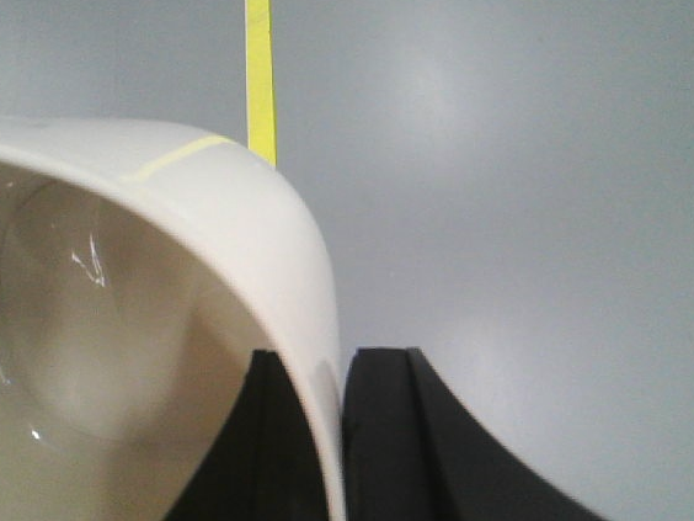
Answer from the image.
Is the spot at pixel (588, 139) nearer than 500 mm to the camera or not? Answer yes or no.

no

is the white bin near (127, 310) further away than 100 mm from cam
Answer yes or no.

yes

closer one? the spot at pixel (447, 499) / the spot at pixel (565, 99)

the spot at pixel (447, 499)

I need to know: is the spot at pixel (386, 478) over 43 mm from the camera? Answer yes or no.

yes

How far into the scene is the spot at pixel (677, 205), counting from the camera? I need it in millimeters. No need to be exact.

1174 mm

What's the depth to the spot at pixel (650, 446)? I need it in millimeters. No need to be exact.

1025 mm

